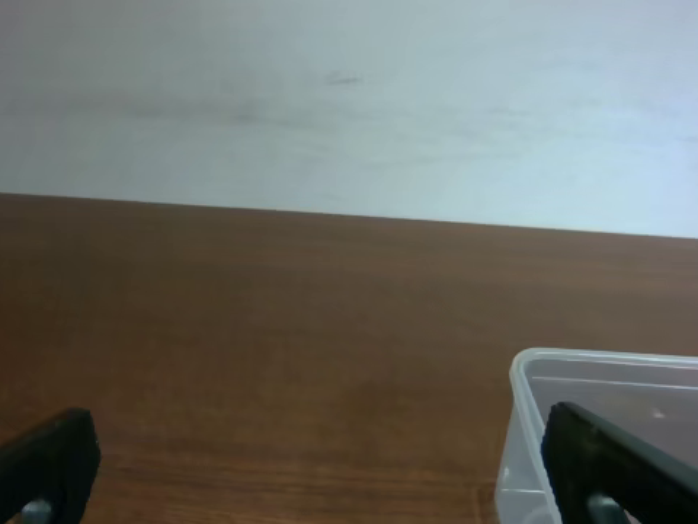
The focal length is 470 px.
Q: Can you tell if the surface at (x=633, y=160) is more than 30 cm away from the camera? True or false?
A: true
Q: What depth does the camera see the surface at (x=60, y=136) at? Use a full sentence.
A: The z-distance from the camera to the surface at (x=60, y=136) is 61.4 cm.
Q: how far away is the surface at (x=575, y=92) from the camera in this shot
Use a full sentence.
A: The distance between the lens and the surface at (x=575, y=92) is 55.7 cm.
Q: Depth of the surface at (x=48, y=351) from the viewer? Tell me briefly.
A: The surface at (x=48, y=351) is at a depth of 36.6 cm.
Q: Between the surface at (x=34, y=409) and the surface at (x=48, y=351), what's the distance? Use a full sentence.
A: The vector from the surface at (x=34, y=409) to the surface at (x=48, y=351) has a length of 6.5 cm.
Q: From the camera, how far is the surface at (x=26, y=53)? Use a full sentence.
A: The surface at (x=26, y=53) has a depth from the camera of 56.8 cm.
Q: So how far away from us is the surface at (x=436, y=412) in this picture? Use a full sentence.
A: Measured from the camera, the surface at (x=436, y=412) is 33.8 cm away.
Q: Is the camera more than 60 cm away from the surface at (x=34, y=409)? True or false?
A: false
